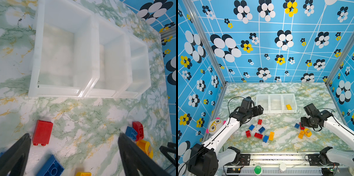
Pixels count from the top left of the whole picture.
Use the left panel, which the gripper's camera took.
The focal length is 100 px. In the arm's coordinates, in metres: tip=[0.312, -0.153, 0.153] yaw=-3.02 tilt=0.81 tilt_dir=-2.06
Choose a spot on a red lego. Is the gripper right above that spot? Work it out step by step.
Red lego: at (42, 132)
Going straight down, the gripper lands at: (39, 117)
Gap right in the picture ~ 0.005 m
Gap up in the picture ~ -0.026 m
Picture right, in the arm's axes = (cos(yaw), sin(yaw)) = (cos(-3.02), sin(-3.02)) = (-0.993, -0.121)
Picture up, in the arm's axes = (-sin(yaw), cos(yaw)) = (0.121, -0.993)
Move = gap right * picture right + gap up * picture up = 0.005 * (-0.993, -0.121) + (-0.026) * (0.121, -0.993) = (-0.008, 0.025) m
Target = tip + move = (0.312, -0.153) + (-0.008, 0.025) = (0.304, -0.128) m
Distance to move = sqrt((-0.008)**2 + 0.025**2) = 0.026 m
Lined up (within 0.02 m)? 0.026 >= 0.02, so no
